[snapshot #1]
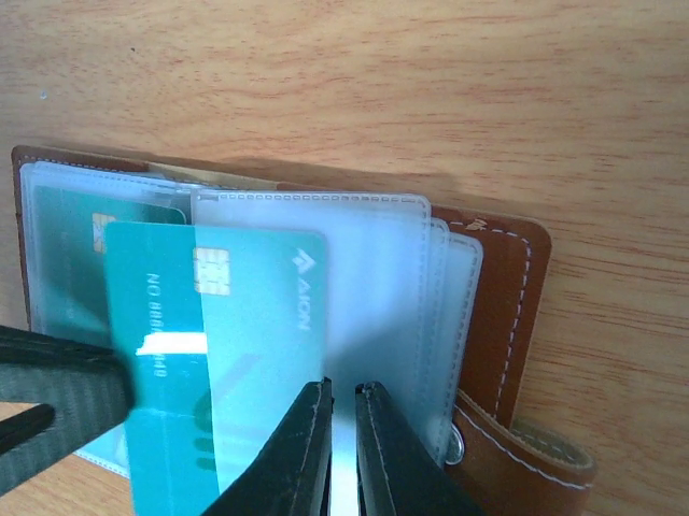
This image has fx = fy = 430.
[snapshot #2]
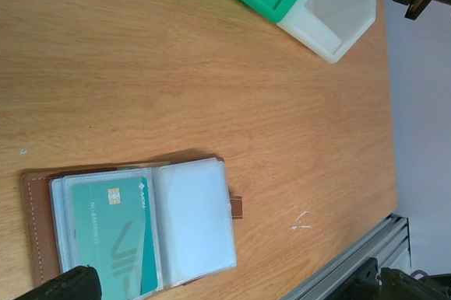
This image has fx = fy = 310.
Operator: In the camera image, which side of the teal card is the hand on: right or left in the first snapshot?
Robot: Right
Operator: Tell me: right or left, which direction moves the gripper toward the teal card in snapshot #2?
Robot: Left
